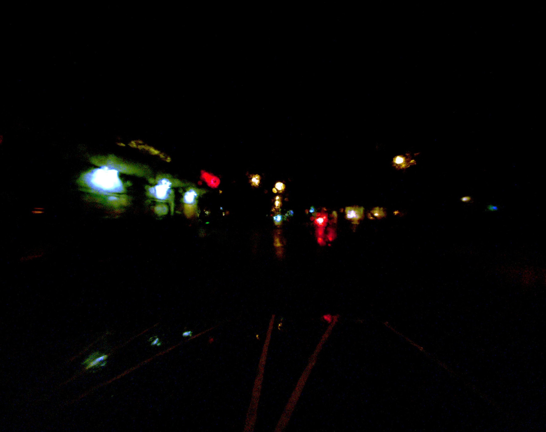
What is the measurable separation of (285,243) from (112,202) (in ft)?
28.0

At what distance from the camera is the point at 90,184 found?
7451 mm

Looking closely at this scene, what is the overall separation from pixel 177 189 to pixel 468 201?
1681 cm

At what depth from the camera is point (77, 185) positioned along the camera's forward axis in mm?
6988

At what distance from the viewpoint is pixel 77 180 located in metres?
7.00

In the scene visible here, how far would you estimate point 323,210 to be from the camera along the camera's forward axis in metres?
37.7

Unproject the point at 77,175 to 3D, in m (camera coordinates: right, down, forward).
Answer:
(-7.15, -1.55, 6.96)

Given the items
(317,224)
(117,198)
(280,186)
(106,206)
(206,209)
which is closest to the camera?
(106,206)

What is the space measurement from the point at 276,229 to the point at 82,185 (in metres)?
16.6

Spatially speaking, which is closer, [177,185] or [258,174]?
[177,185]

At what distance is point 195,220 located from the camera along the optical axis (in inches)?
678

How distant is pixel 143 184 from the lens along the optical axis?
10.5 metres

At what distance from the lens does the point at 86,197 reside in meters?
7.27

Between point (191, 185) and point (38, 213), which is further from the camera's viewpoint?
point (191, 185)

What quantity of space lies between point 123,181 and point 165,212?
368cm

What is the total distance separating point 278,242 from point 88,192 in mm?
8930

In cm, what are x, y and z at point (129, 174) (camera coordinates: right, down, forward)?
(-658, -197, 873)

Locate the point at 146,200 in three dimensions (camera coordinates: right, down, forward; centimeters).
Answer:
(-712, -99, 1068)

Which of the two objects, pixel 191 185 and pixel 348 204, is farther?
pixel 348 204

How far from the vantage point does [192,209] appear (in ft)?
54.4

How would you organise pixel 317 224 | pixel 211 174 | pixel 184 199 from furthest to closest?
pixel 211 174, pixel 317 224, pixel 184 199

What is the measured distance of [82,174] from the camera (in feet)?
23.5

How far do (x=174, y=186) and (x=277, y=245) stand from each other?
784 centimetres
